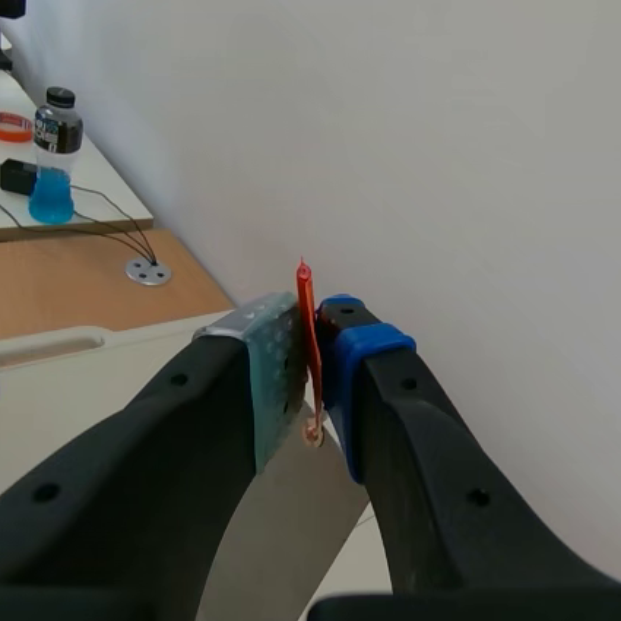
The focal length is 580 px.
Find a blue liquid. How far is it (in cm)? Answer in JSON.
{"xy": [51, 200], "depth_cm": 95.9}
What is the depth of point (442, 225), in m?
0.67
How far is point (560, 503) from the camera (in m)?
0.62
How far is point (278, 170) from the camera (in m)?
0.84
